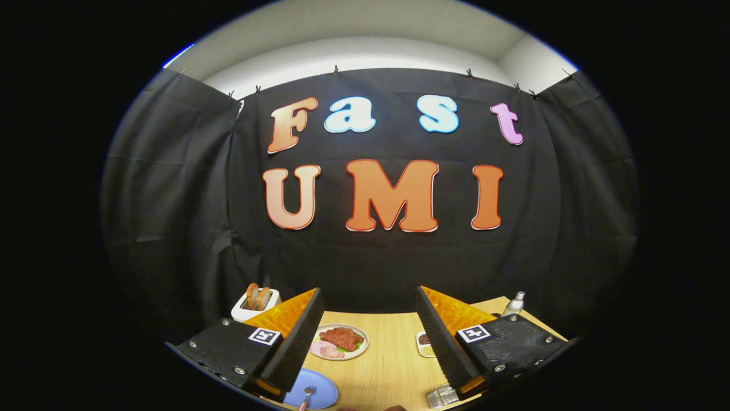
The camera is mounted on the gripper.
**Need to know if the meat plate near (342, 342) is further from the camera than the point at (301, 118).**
no

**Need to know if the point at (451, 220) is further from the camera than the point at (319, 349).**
yes

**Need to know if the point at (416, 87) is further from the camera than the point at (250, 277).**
no

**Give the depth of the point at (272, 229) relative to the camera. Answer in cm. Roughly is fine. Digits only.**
80

